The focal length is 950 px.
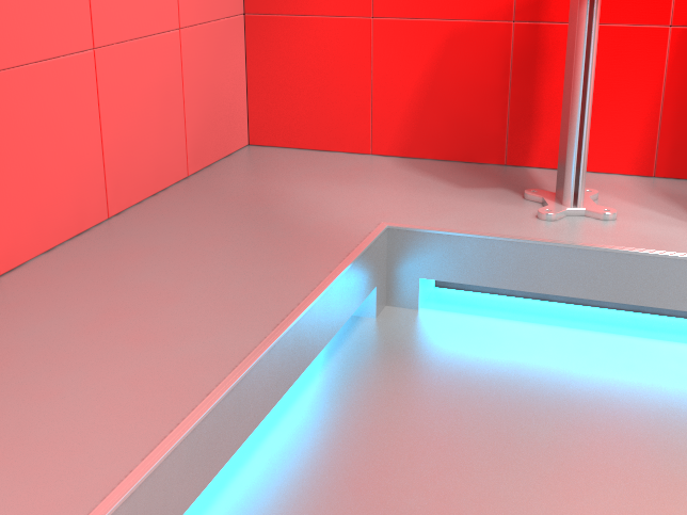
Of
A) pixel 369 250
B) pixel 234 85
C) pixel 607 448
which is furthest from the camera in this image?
pixel 234 85

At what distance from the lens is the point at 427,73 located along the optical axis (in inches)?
132

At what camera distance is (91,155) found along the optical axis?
2669 mm

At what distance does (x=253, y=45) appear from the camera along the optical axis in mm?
3536

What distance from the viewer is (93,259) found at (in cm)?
247

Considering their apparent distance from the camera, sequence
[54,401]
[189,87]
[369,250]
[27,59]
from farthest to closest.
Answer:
[189,87], [369,250], [27,59], [54,401]

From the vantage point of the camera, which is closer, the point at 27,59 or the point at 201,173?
the point at 27,59

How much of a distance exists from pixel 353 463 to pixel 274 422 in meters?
0.25

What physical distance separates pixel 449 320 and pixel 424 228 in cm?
27

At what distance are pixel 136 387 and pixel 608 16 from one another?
2080 mm

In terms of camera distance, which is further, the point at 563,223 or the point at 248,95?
the point at 248,95

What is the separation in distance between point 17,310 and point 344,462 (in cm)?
82

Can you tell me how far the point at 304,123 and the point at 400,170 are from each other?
1.56 feet

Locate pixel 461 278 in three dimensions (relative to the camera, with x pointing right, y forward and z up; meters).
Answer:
(0.34, 2.71, -0.06)

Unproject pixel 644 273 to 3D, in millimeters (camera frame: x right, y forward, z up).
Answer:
(798, 2531, -42)

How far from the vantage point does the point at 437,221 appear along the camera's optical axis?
277 centimetres

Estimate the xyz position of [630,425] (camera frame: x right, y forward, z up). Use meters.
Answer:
(0.65, 2.17, -0.38)

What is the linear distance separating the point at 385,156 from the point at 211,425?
193 centimetres

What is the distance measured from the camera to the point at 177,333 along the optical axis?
6.69ft

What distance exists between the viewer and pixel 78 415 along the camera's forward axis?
1705mm

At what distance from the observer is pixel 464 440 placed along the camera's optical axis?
210 centimetres

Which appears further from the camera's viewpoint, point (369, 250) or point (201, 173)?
point (201, 173)

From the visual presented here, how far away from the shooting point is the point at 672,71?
3.09 metres
